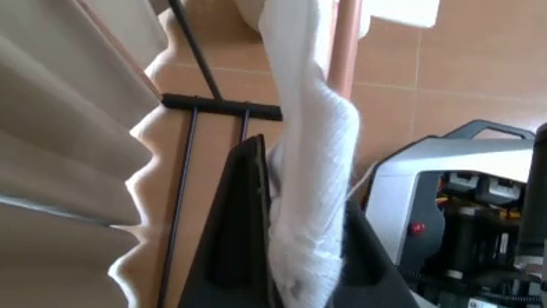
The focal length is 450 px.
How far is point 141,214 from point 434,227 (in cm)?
83.3

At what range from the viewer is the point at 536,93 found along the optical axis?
136.7cm

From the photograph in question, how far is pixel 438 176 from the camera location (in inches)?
42.40

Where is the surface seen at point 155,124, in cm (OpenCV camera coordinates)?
(-37.9, -9.2, 142.4)

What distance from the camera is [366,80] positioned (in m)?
1.421

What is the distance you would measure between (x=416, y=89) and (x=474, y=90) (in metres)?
0.167

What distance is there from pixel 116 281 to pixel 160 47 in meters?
0.723

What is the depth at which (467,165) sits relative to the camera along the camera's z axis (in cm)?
105.4

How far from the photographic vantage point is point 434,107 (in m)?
1.387

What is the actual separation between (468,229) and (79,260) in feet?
3.021

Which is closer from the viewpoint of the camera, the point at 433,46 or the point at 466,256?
the point at 466,256

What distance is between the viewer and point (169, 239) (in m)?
1.327

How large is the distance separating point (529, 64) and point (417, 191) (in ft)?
2.091

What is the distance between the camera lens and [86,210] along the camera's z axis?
988 millimetres

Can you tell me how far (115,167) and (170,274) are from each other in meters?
0.357

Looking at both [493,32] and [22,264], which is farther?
[493,32]

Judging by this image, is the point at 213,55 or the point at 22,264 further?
the point at 213,55

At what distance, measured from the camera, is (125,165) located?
49.45 inches

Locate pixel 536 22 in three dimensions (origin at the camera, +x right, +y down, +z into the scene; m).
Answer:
(0.789, -0.394, 1.419)

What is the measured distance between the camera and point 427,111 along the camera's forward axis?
54.61 inches

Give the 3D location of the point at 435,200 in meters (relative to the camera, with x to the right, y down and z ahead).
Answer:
(0.382, 0.112, 1.090)
